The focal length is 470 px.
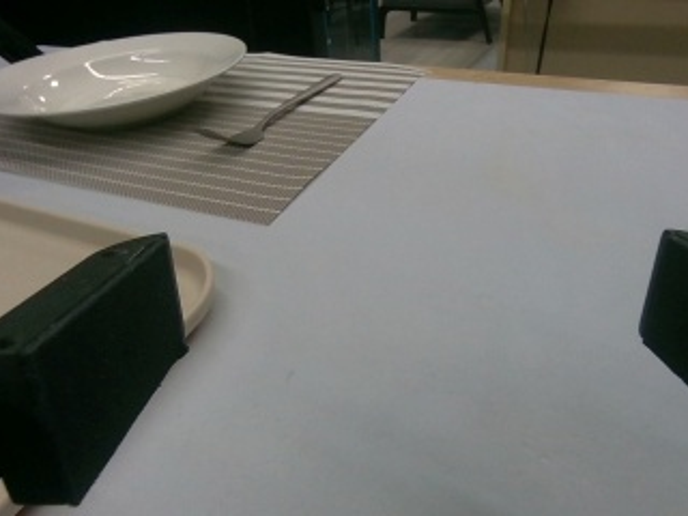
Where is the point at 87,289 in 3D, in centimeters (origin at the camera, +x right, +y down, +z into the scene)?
(-3.6, 0.4, 6.8)

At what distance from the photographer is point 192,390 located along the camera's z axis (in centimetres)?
17.3

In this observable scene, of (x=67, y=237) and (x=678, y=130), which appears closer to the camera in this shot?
(x=67, y=237)

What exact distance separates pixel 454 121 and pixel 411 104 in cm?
4.9

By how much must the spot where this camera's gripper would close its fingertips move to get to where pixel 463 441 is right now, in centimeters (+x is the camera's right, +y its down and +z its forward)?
(2.0, 5.1, 3.3)

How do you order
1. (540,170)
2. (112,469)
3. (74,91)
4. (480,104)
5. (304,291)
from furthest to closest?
(74,91) > (480,104) > (540,170) > (304,291) > (112,469)

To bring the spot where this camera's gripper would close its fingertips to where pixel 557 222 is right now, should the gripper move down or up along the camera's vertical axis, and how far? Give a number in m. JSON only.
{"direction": "up", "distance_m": 0.025}

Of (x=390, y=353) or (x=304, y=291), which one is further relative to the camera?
(x=304, y=291)

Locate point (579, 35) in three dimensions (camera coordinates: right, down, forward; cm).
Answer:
(67.0, -63.4, 127.6)

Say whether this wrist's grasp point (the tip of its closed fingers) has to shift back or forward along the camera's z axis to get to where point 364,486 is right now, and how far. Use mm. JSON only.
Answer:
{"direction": "forward", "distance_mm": 26}

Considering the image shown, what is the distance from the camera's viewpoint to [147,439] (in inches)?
6.28

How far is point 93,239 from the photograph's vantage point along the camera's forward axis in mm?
244

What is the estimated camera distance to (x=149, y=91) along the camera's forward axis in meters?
0.438

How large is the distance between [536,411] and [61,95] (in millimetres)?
454

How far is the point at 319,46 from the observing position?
1.584 m

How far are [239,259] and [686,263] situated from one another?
0.192 metres

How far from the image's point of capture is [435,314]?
0.189 metres

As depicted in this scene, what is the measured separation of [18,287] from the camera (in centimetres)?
22.5

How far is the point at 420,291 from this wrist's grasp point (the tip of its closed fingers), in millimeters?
91

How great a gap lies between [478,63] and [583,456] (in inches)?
114.04

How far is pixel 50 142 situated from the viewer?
373 millimetres

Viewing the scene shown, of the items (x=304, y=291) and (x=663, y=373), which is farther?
(x=304, y=291)

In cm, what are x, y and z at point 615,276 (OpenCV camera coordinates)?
(11.8, 0.8, 19.4)

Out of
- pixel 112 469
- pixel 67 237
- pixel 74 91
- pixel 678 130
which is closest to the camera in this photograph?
pixel 112 469

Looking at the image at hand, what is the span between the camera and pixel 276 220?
0.257 meters

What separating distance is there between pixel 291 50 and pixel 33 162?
133.2 centimetres

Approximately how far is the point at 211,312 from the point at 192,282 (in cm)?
1.8
